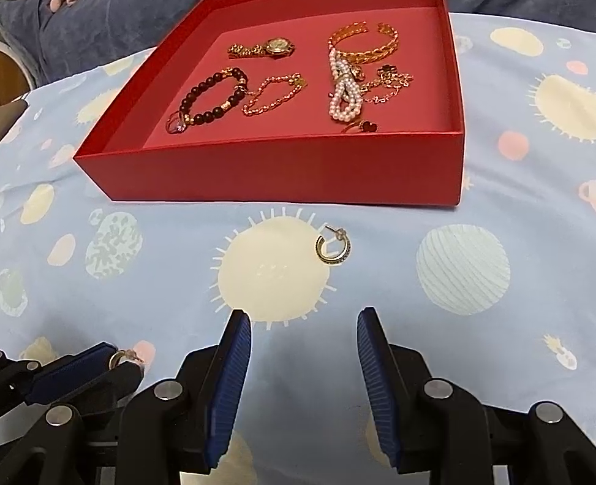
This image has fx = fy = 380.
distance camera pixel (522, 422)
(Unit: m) Roughly 0.070 m.
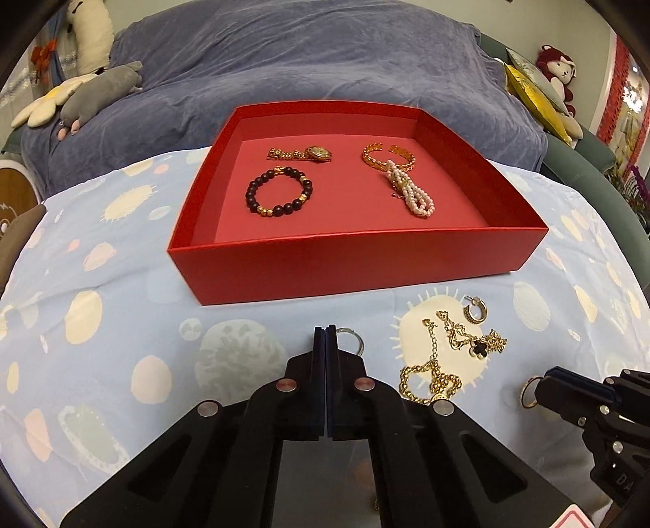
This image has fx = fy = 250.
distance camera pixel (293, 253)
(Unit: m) Roughly 0.113 m.
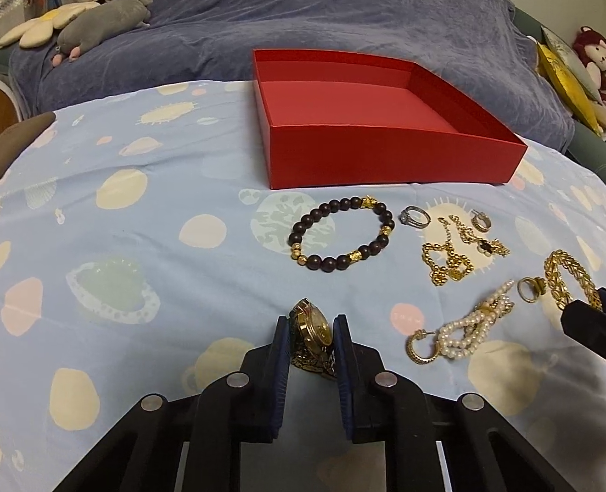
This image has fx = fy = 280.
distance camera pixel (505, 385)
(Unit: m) Roughly 0.114 m.
